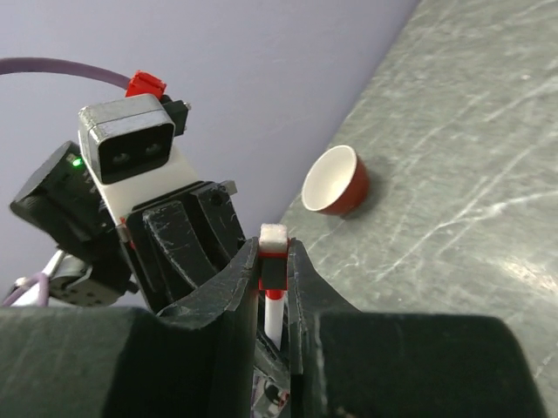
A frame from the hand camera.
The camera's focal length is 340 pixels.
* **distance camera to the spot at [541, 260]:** 31 centimeters
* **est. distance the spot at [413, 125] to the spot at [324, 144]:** 24 centimeters
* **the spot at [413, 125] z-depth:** 53 centimeters
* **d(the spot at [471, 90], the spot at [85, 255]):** 51 centimeters
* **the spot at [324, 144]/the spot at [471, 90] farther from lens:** the spot at [324, 144]
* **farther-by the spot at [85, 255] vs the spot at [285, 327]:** 8 centimeters
